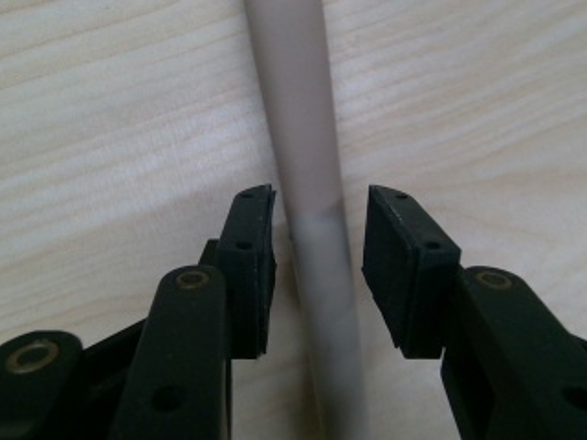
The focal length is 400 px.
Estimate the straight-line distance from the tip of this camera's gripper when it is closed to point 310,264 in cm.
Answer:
1.7

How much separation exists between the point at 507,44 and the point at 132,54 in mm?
120

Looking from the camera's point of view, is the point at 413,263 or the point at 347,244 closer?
the point at 413,263

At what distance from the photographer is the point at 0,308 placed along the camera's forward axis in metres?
0.12

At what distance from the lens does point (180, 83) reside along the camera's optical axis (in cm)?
12.6

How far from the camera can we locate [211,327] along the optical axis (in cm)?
6.1

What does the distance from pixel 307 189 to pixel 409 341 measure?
4.1cm

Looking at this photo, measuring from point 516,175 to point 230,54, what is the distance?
0.319ft

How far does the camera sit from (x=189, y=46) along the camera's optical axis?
0.417 ft

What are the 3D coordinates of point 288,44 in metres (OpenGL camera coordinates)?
(-0.001, 0.044, -0.099)

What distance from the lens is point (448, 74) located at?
12.5cm

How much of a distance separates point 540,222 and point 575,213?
0.44 inches

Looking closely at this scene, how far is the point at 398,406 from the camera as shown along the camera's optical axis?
0.12 meters

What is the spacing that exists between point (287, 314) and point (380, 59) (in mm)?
85

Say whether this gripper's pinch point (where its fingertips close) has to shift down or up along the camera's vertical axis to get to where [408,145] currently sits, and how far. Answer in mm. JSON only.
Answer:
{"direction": "up", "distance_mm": 29}

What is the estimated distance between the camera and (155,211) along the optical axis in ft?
0.40

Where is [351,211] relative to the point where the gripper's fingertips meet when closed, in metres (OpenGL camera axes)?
(0.008, 0.009, -0.009)

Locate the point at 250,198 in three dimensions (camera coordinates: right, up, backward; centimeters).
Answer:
(-1.0, 0.5, -9.4)

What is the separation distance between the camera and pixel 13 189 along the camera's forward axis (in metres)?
0.12

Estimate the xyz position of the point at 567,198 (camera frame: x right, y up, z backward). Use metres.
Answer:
(0.084, 0.006, -0.121)

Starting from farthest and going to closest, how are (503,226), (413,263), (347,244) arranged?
(503,226) → (347,244) → (413,263)

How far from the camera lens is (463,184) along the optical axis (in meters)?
0.12

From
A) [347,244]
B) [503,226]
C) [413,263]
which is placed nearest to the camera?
[413,263]

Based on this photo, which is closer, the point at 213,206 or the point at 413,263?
the point at 413,263

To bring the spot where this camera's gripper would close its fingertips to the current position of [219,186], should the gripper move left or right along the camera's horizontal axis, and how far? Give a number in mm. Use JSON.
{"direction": "left", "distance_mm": 33}

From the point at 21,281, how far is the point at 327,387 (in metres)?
0.10

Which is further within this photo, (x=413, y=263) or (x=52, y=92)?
(x=52, y=92)
